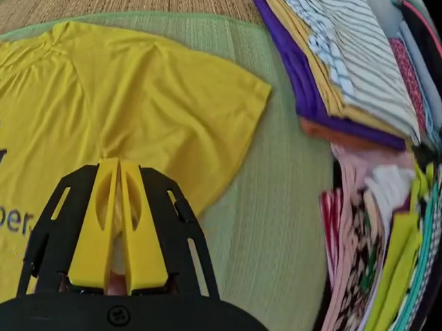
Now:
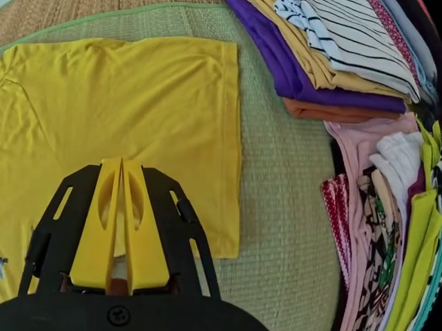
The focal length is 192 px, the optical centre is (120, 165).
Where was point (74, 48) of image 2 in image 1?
[124, 36]
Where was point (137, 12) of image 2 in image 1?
[186, 17]
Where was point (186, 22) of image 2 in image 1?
[229, 35]
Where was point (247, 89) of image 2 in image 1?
[270, 105]
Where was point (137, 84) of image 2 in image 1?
[179, 81]
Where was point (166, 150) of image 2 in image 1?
[197, 141]
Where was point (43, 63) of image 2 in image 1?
[93, 43]
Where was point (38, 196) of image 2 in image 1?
[75, 162]
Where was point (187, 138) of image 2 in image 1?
[215, 135]
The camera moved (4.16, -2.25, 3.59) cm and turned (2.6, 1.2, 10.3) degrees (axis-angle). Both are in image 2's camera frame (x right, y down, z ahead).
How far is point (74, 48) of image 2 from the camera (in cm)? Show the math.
Match in image 1: (124, 36)
Lens distortion: too large to triangulate
Depth: about 31.1 cm
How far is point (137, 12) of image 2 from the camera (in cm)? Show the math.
Match in image 1: (186, 17)
Lens distortion: too large to triangulate
Depth: about 30.8 cm
